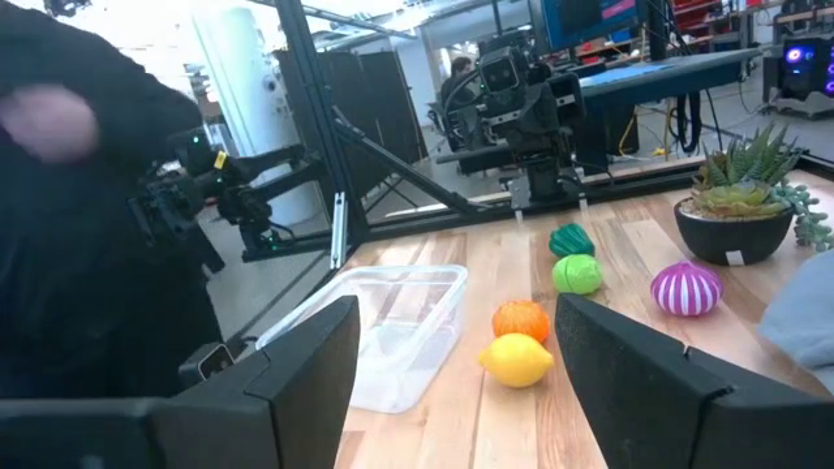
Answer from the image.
If I slice the image with a vertical cut through the gripper, which piece, left or right, would contain the bright green toy veg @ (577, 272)?
1: right
2: left
1
A puck slides from the bright green toy veg horizontally toward the right border of the image. Will it go over the image's central vertical line?
1: yes
2: no
2
